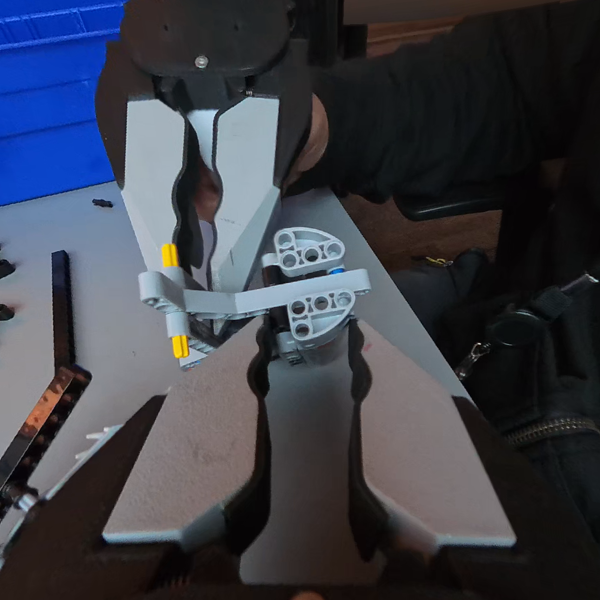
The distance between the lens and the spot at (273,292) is 13.7 cm.
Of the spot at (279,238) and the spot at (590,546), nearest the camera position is the spot at (590,546).
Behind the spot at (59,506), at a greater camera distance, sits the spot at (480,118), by 24.8 cm.
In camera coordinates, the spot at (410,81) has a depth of 30.0 cm.
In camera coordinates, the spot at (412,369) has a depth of 10.0 cm.
